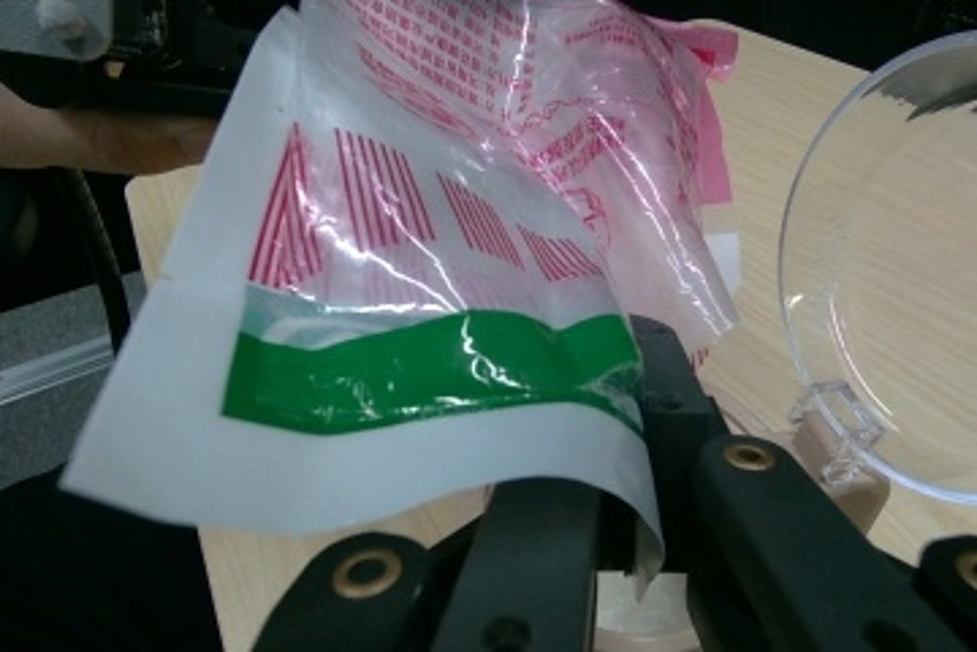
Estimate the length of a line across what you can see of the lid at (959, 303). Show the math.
Actual span ≈ 7.7 cm
Edges: (959, 36), (959, 501)
Span in pixels = 501 − 36 = 465 px
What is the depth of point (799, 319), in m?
0.138
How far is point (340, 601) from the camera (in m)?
0.054
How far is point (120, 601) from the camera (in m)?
0.286
